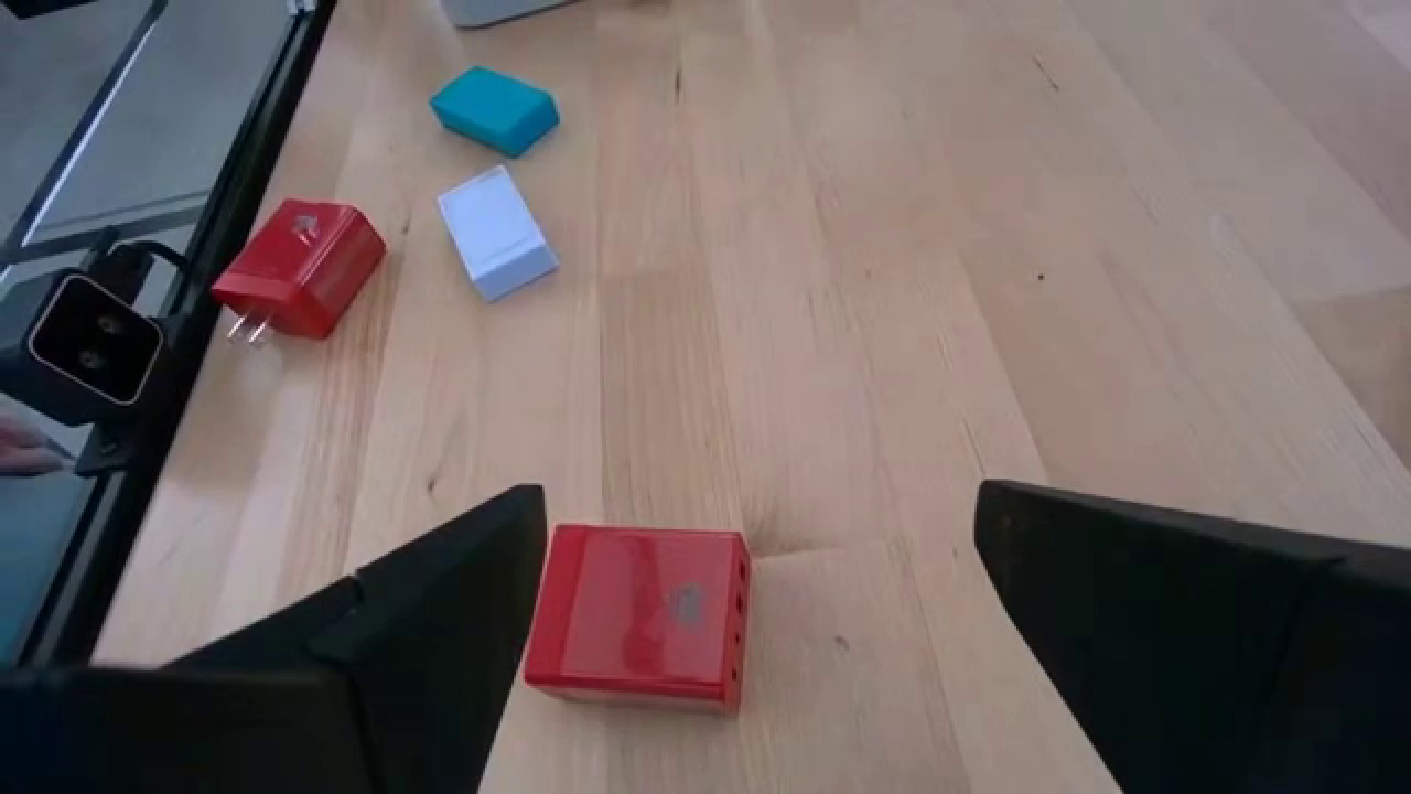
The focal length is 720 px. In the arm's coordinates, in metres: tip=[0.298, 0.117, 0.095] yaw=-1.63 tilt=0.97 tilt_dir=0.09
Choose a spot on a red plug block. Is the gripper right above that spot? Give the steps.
Red plug block: at (305, 263)
Where the gripper would land: (827, 680)
Offset right in the picture ≈ -0.200 m
Offset up in the picture ≈ 0.167 m
Picture right, in the arm's axes = (cos(yaw), sin(yaw)) = (cos(-1.63), sin(-1.63)) = (-0.059, -0.998)
Picture up, in the arm's axes = (-sin(yaw), cos(yaw)) = (0.998, -0.059)
Move = offset right · picture right + offset up · picture up = -0.200 · (-0.059, -0.998) + 0.167 · (0.998, -0.059) = (0.178, 0.190) m
Goal = tip + move = (0.298, 0.117) + (0.178, 0.190) = (0.476, 0.307) m
Length of the move = √(0.178² + 0.190²) = 0.260 m
Lined up (within 0.02 m)? 0.260 ≥ 0.02, so no
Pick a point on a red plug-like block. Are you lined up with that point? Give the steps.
Red plug-like block: at (644, 592)
Where the gripper would land: (827, 680)
Offset right in the picture ≈ -0.045 m
Offset up in the picture ≈ 0.018 m
Picture right, in the arm's axes = (cos(yaw), sin(yaw)) = (cos(-1.63), sin(-1.63)) = (-0.059, -0.998)
Picture up, in the arm's axes = (-sin(yaw), cos(yaw)) = (0.998, -0.059)
Move = offset right · picture right + offset up · picture up = -0.045 · (-0.059, -0.998) + 0.018 · (0.998, -0.059) = (0.021, 0.044) m
Goal = tip + move = (0.298, 0.117) + (0.021, 0.044) = (0.319, 0.161) m
Length of the move = √(0.021² + 0.044²) = 0.049 m
Lined up (within 0.02 m)? 0.049 ≥ 0.02, so no
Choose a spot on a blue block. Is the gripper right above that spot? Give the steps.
Blue block: at (492, 109)
Where the gripper would land: (827, 680)
Offset right in the picture ≈ -0.139 m
Offset up in the picture ≈ 0.273 m
Picture right, in the arm's axes = (cos(yaw), sin(yaw)) = (cos(-1.63), sin(-1.63)) = (-0.059, -0.998)
Picture up, in the arm's axes = (-sin(yaw), cos(yaw)) = (0.998, -0.059)
Move = offset right · picture right + offset up · picture up = -0.139 · (-0.059, -0.998) + 0.273 · (0.998, -0.059) = (0.281, 0.123) m
Goal = tip + move = (0.298, 0.117) + (0.281, 0.123) = (0.579, 0.240) m
Length of the move = √(0.281² + 0.123²) = 0.307 m
Lined up (within 0.02 m)? 0.307 ≥ 0.02, so no
